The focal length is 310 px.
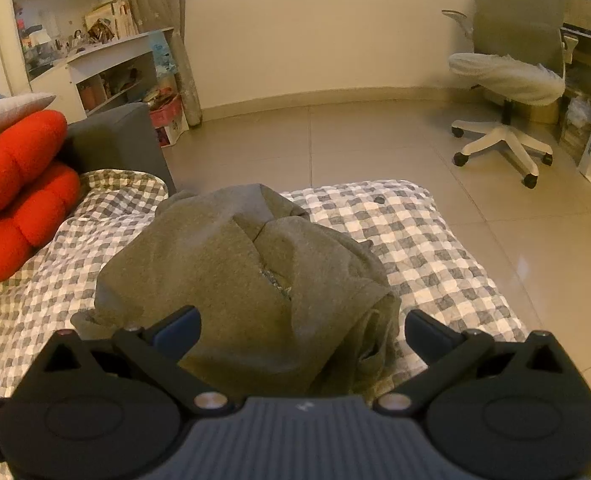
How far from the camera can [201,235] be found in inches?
9.92

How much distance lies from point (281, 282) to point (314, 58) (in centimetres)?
178.1

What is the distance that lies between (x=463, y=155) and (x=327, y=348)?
1.14 m

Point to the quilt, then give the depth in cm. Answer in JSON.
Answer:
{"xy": [424, 258], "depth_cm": 29.4}

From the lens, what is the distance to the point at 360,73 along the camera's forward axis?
5.518 feet

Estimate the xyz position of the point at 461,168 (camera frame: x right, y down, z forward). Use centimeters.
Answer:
(65.5, -28.1, 109.5)

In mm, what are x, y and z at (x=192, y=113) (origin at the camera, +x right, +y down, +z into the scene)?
(-629, -769, 1734)

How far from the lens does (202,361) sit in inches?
8.32

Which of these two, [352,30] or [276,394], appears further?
[352,30]

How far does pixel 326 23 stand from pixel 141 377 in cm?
192.3

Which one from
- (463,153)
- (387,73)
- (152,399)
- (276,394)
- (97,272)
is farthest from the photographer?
(387,73)

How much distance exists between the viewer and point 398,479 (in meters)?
0.04

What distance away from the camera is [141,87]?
1476 mm

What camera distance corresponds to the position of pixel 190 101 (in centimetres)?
169.2

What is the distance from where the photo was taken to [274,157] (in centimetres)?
133.1

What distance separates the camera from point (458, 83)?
5.401ft

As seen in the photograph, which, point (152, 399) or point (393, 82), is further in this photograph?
point (393, 82)

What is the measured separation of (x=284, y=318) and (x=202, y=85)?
1920 millimetres
